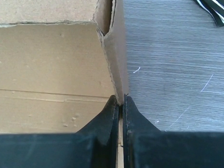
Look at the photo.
the table located at 178,68 or the spot at pixel 125,110 nearer to camera
Use a full sentence. Answer: Of the two, the table located at 178,68 and the spot at pixel 125,110, the one nearest the camera is the spot at pixel 125,110.
the paper box located at 39,59 or the spot at pixel 186,37 nearer to camera
Use a full sentence. Answer: Of the two, the paper box located at 39,59 and the spot at pixel 186,37, the one nearest the camera is the paper box located at 39,59.
the spot at pixel 135,74 or the spot at pixel 52,66 nearer to camera
Use a full sentence. Answer: Of the two, the spot at pixel 135,74 and the spot at pixel 52,66, the one nearest the camera is the spot at pixel 52,66.
What is the distance between the camera and the spot at pixel 203,6? Answer in inches. Use a full sentence. Answer: The distance between the lens and the spot at pixel 203,6 is 9.9 in.
How far is the spot at pixel 59,114 from where the picture was taken? Answer in inches. Use a full sentence. Answer: Along the camera's viewing axis, the spot at pixel 59,114 is 9.7 in out.
Quick one: depth of the spot at pixel 9,85? Answer in inches. Use a full sentence. Answer: From the lens, the spot at pixel 9,85 is about 9.5 in away.
